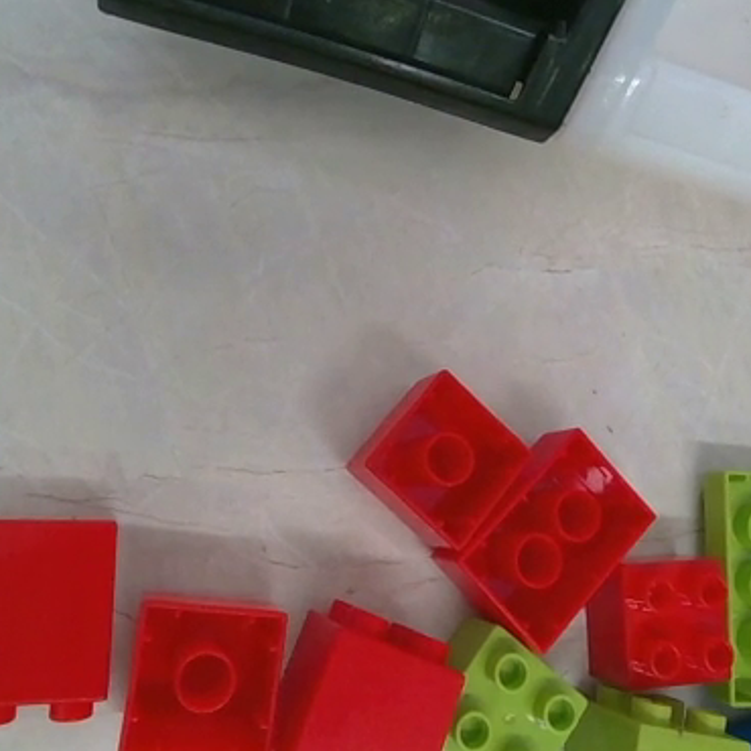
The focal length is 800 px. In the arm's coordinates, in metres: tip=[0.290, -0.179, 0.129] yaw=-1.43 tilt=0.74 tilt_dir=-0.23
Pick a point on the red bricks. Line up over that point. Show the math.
Red bricks: pixel (203, 680)
Spot straight below the gripper: (242, 601)
Offset right in the image ≈ -0.007 m
Offset up in the image ≈ -0.016 m
Image right, in the arm's axes = (cos(yaw), sin(yaw)) = (cos(-1.43), sin(-1.43)) = (0.140, -0.990)
Image up, in the arm's axes = (-sin(yaw), cos(yaw)) = (0.990, 0.140)
Move = offset right × image right + offset up × image up = -0.007 × (0.140, -0.990) + (-0.016) × (0.990, 0.140) = (-0.017, 0.005) m
Goal = tip + move = (0.290, -0.179) + (-0.017, 0.005) = (0.273, -0.174) m
Length of the move = √((-0.017)² + 0.005²) = 0.018 m
Already lined up (within 0.02 m)? 0.018 < 0.02, so yes
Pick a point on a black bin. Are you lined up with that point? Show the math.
Black bin: pixel (337, 9)
Spot straight below the gripper: (242, 601)
Offset right in the image ≈ 0.016 m
Offset up in the image ≈ 0.137 m
Image right, in the arm's axes = (cos(yaw), sin(yaw)) = (cos(-1.43), sin(-1.43)) = (0.140, -0.990)
Image up, in the arm's axes = (-sin(yaw), cos(yaw)) = (0.990, 0.140)
Move = offset right × image right + offset up × image up = 0.016 × (0.140, -0.990) + 0.137 × (0.990, 0.140) = (0.138, 0.003) m
Goal = tip + move = (0.290, -0.179) + (0.138, 0.003) = (0.428, -0.176) m
Length of the move = √(0.138² + 0.003²) = 0.138 m
Lined up (within 0.02 m)? 0.138 ≥ 0.02, so no
